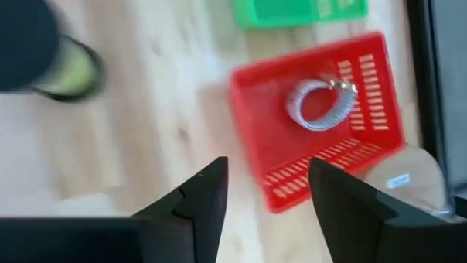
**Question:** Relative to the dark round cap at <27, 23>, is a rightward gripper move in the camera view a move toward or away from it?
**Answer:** away from

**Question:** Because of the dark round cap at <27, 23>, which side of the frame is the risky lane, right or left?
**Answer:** left

